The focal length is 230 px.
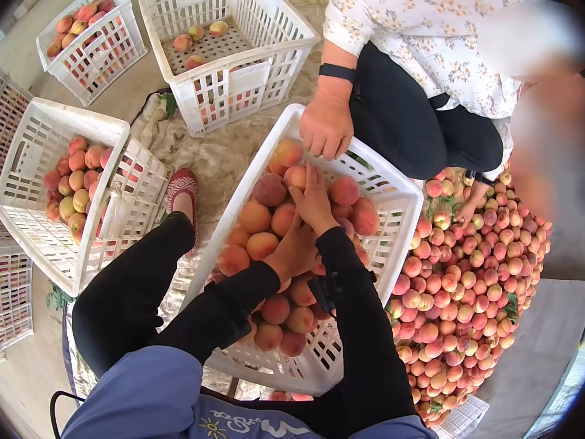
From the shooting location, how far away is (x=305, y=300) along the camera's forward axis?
48.9 centimetres

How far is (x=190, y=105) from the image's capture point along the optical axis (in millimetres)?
427

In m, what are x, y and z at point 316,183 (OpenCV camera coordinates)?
(0.051, -0.075, 0.459)

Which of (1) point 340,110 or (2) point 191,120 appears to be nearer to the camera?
(1) point 340,110

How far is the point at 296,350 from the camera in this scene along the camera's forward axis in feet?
1.540

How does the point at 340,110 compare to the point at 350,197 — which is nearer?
the point at 340,110

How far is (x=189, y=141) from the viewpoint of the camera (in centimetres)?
59.5

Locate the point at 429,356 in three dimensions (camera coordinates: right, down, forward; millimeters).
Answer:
(537, 527, 626)

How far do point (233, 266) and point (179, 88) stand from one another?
375 mm

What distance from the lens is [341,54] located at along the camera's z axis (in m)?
0.304

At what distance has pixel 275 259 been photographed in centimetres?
39.2

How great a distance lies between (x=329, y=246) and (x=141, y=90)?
2.666ft

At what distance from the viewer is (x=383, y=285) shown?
1.385 ft

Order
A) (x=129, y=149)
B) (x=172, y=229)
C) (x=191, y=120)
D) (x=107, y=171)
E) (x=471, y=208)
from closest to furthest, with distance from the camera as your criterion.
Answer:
(x=107, y=171) → (x=129, y=149) → (x=172, y=229) → (x=191, y=120) → (x=471, y=208)

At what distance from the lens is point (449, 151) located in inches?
16.59

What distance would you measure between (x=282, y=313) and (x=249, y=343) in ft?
0.353

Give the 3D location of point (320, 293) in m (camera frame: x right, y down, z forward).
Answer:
(0.052, 0.135, 0.391)

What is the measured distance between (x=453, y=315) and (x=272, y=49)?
102.8 centimetres

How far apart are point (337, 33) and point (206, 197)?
1.778ft

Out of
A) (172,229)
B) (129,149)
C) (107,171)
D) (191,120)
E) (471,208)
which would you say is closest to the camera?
(107,171)

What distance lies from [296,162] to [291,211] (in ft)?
0.361

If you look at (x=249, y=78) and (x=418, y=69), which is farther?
(x=249, y=78)

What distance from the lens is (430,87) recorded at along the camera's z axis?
36.1cm
